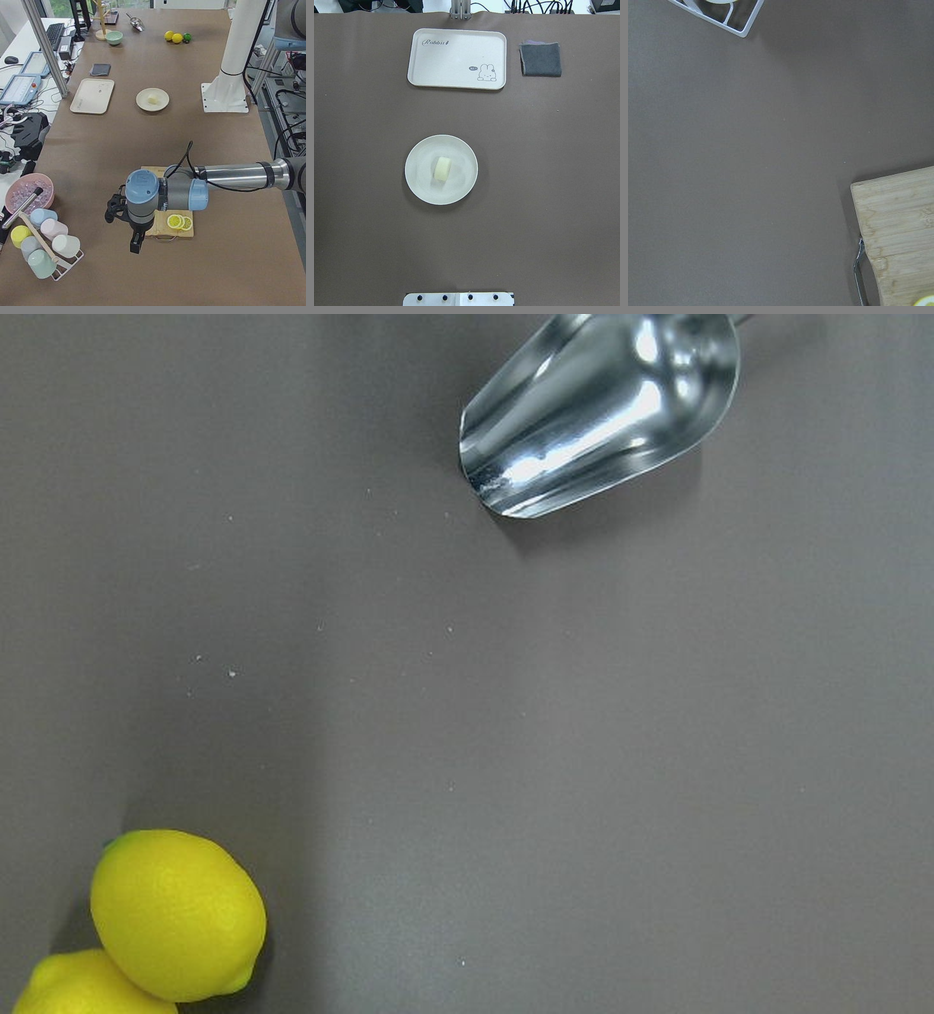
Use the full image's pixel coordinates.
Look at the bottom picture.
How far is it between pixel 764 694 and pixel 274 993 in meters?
0.313

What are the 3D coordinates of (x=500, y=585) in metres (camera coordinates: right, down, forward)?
(0.018, -0.042, 0.370)

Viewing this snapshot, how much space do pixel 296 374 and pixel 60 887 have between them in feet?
0.980

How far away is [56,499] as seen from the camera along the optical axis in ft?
1.159

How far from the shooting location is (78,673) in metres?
0.353

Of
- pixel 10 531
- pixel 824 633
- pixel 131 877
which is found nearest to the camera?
pixel 131 877

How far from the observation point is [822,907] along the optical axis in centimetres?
38.1

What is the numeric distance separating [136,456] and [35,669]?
12.4cm

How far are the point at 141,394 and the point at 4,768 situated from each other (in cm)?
21.0

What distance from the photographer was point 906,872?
0.385 meters

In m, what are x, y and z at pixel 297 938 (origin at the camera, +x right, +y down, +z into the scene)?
(-0.091, 0.148, 0.360)

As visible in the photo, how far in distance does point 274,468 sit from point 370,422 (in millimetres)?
57

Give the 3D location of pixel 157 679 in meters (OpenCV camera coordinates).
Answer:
(-0.164, 0.009, 0.356)

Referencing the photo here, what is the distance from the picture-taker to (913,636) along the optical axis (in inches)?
15.21

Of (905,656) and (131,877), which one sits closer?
(131,877)

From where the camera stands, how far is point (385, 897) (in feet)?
1.193

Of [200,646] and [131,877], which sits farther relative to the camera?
[200,646]

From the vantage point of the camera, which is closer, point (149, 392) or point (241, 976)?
point (241, 976)

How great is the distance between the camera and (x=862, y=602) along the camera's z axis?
15.13 inches

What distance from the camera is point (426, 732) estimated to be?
14.42 inches

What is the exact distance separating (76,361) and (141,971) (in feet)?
1.012

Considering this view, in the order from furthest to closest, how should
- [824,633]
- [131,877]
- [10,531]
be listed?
1. [824,633]
2. [10,531]
3. [131,877]

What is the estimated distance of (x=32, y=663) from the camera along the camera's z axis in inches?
13.85
